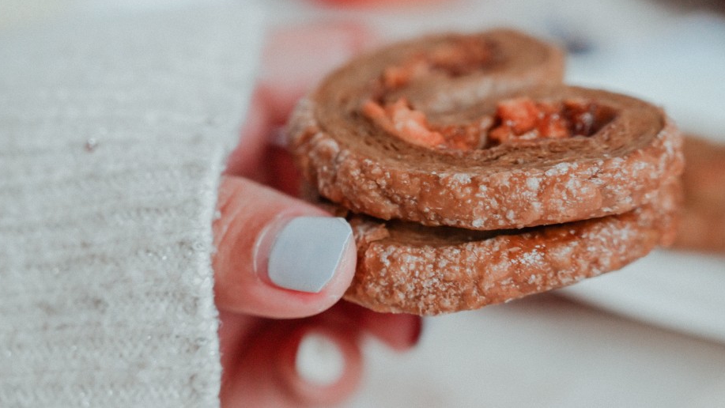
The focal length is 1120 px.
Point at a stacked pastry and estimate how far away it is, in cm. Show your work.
Pixel: (483, 172)
Endpoints: (292, 149), (678, 192)
Size in the image = √((678 - 292)² + (192 - 149)²) = 388 px
Actual size ≈ 5.5 cm
Distance from the camera = focal length × actual size / size in the image = 1120 × 5.5 / 388 = 15.9 cm
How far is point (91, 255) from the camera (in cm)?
16.3
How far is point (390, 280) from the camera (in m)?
0.155
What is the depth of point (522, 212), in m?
0.149
